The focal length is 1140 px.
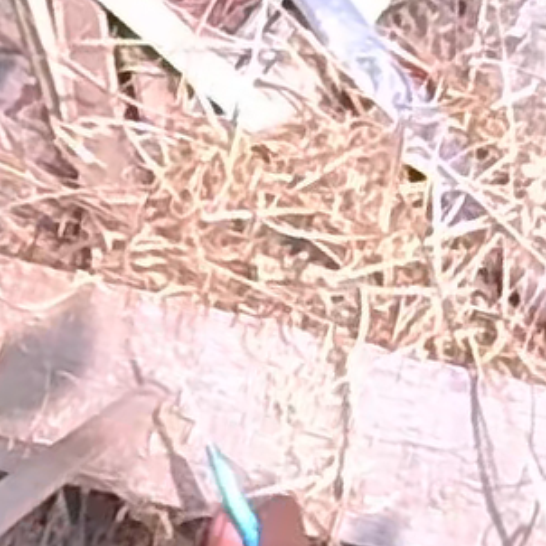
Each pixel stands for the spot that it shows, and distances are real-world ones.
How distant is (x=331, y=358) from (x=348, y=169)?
11.5 centimetres

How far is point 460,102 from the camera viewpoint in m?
0.718

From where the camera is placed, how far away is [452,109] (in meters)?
0.717

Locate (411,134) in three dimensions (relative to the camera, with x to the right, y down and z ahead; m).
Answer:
(0.085, -0.085, 0.692)

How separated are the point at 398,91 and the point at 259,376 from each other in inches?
9.05

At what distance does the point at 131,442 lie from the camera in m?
0.584

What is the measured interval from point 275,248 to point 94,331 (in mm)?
126

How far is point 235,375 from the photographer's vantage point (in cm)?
58.0

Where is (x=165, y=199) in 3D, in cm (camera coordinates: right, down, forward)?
(-6.0, -4.1, 63.9)

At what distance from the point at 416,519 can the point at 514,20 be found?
0.349 meters

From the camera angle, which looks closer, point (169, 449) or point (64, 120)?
point (169, 449)

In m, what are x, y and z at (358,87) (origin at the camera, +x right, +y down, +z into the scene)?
(0.054, -0.117, 0.714)

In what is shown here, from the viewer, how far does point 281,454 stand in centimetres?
58.7

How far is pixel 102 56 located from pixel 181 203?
12.5 cm

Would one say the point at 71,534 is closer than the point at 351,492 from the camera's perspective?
No

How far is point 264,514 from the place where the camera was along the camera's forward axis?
48.4 cm

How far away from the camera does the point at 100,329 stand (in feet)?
1.938

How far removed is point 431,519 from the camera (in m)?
0.592

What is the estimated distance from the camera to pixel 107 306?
59.3 cm

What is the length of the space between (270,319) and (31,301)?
0.401 feet
